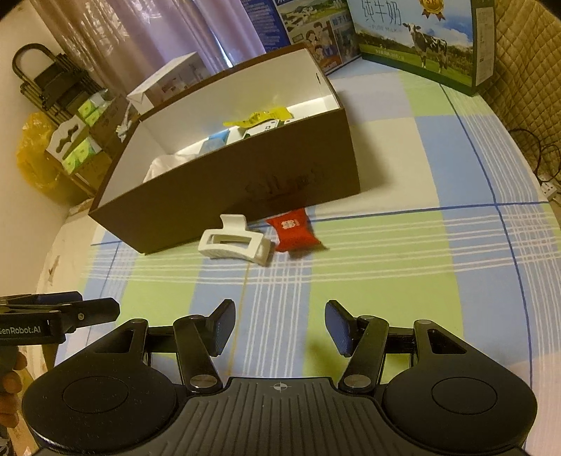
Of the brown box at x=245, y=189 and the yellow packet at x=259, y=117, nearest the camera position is the brown box.
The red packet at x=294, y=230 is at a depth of 11.2 in.
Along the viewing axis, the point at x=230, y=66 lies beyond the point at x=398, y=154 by 36.9 in.
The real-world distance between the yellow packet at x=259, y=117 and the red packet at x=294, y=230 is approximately 9.4 in.
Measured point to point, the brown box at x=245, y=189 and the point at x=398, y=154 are 8.2 in apart.
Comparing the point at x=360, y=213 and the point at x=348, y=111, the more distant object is the point at x=348, y=111.
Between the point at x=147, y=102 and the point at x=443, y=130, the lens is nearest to the point at x=443, y=130.
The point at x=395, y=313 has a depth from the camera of 8.8 in.
